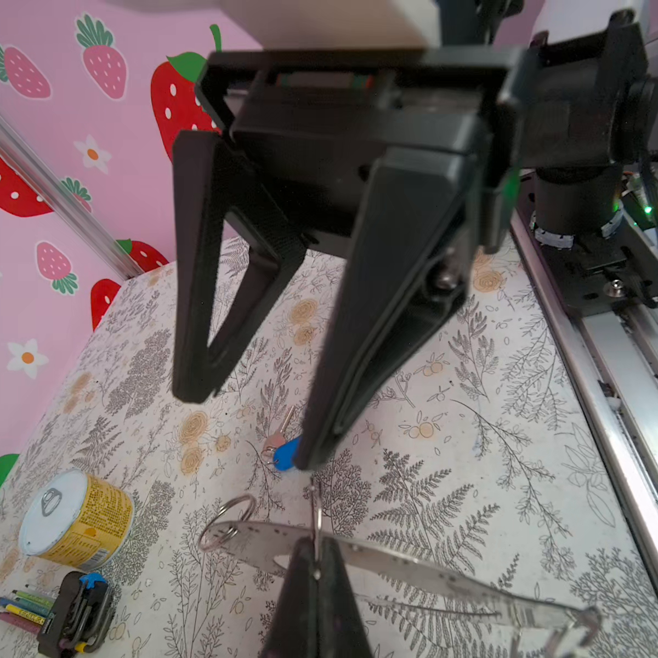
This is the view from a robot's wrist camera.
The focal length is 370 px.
how wide is the yellow can located at x=75, y=524, more than 7 centimeters? Yes or no?
Answer: Yes.
How far does the yellow can located at x=75, y=524 lie from the point of view of this shot in centimetres? Answer in a sentence.
Answer: I'd say 32.8 centimeters.
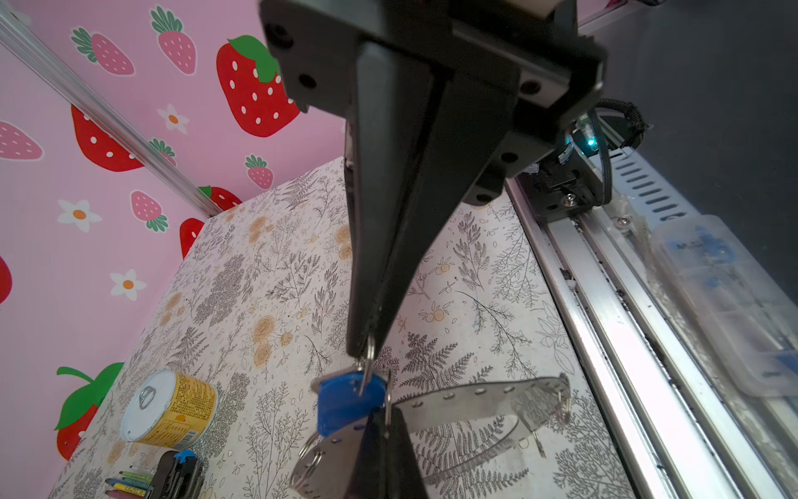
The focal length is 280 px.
How far does the yellow can located at x=170, y=411 lie from the point of view of this shot in centimetres? Answer in a sentence.
Answer: I'd say 31.1 centimeters.
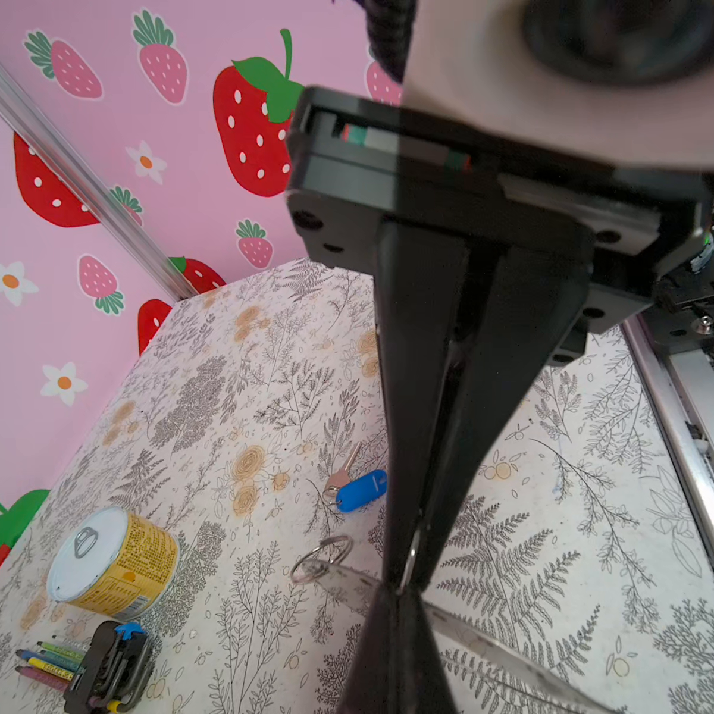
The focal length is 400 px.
How far does the blue tag located at x=366, y=489 lie from the point of view of this shot in centimetres? Answer in a sentence.
Answer: I'd say 33.3 centimeters.
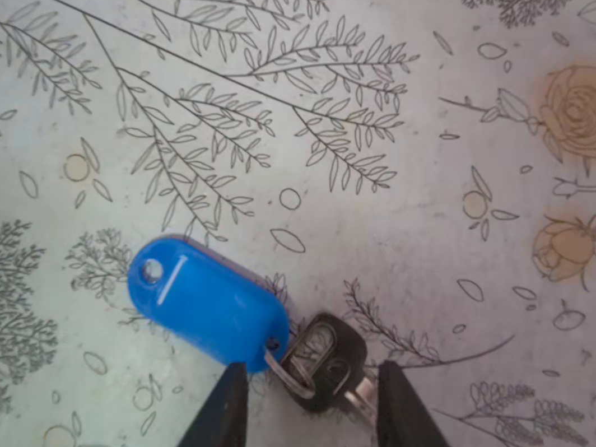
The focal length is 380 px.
How far does the blue key tag located at x=186, y=290 lie from the point of view of this shot in centimetres? Answer in a sentence.
Answer: I'd say 10.6 centimeters.
